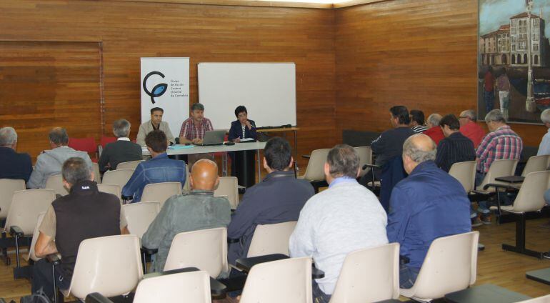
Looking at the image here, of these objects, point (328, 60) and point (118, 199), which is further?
point (328, 60)

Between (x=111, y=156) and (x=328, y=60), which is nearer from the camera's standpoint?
(x=111, y=156)

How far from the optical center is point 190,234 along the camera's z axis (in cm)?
385

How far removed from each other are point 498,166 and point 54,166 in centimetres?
473

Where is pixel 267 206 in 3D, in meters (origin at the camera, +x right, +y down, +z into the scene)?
(-0.05, 0.35, 4.29)

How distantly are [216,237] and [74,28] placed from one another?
320 inches

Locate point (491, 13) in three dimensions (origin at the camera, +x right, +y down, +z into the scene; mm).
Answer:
(3345, -2133, 10359)

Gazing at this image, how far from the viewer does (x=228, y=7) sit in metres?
12.6

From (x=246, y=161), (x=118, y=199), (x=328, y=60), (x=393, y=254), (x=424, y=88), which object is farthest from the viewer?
(x=328, y=60)

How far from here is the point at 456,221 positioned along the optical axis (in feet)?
12.9

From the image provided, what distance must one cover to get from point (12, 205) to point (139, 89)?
6433 millimetres

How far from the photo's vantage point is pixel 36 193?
18.6ft

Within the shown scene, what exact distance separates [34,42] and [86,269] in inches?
316

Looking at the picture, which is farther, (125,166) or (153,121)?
(153,121)

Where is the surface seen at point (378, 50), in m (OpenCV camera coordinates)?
(1.96, -1.91, 12.67)

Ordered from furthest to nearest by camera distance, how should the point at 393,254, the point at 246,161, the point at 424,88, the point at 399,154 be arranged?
the point at 424,88, the point at 246,161, the point at 399,154, the point at 393,254

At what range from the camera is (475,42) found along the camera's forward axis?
1073 centimetres

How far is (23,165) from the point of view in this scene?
22.8ft

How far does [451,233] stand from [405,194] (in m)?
0.38

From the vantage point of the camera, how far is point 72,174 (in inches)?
162

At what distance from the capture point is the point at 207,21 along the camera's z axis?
12.4 m

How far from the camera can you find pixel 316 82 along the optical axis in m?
13.7

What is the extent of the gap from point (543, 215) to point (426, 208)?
4021 mm
